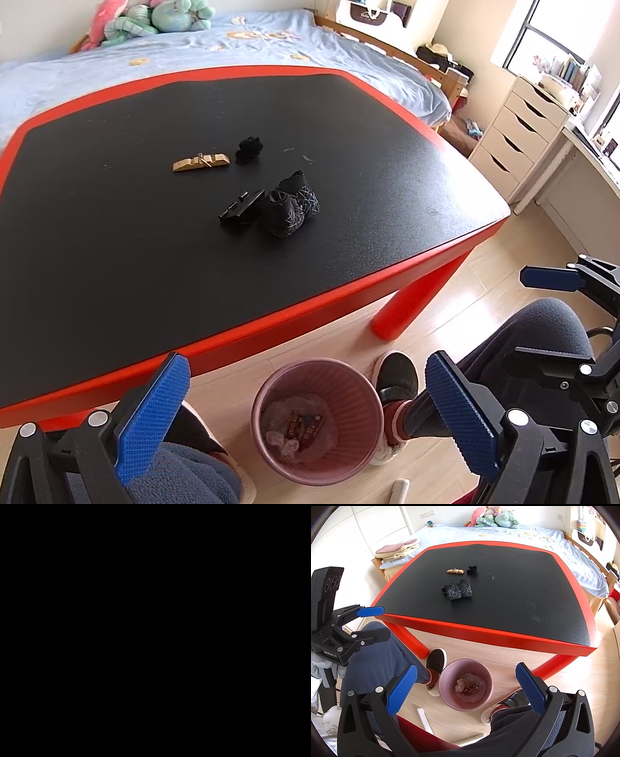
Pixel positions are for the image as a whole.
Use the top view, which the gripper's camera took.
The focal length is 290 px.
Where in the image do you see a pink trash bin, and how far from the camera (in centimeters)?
[319,421], 54.7 centimeters

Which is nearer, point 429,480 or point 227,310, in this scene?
point 227,310

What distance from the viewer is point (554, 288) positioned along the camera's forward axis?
173 millimetres

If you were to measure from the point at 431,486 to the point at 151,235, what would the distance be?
769 mm

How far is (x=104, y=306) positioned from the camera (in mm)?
172

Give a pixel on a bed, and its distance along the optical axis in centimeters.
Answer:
(210, 49), 77.4 centimeters

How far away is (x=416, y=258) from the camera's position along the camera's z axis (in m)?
0.26

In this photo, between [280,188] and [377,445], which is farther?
[377,445]

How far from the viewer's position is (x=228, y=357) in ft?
0.65

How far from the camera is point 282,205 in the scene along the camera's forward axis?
216 millimetres

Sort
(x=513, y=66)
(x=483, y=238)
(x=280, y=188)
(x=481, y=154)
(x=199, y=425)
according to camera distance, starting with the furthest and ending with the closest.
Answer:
(x=513, y=66) > (x=481, y=154) > (x=199, y=425) > (x=483, y=238) > (x=280, y=188)

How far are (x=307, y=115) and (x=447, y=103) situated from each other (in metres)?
0.75

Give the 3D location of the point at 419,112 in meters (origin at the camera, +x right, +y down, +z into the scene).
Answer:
(0.355, -0.467, 0.842)

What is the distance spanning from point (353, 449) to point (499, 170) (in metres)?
1.57

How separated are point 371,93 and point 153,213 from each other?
0.49 meters

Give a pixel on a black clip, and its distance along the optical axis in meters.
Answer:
[241, 206], 0.238 meters

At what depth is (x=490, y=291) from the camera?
0.94 metres

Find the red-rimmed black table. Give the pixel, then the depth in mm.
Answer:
[210,335], 180 mm

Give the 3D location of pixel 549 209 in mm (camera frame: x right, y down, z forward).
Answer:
(1658, -337, 1518)

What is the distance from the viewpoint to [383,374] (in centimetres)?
62.6

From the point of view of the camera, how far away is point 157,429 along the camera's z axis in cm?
7.1
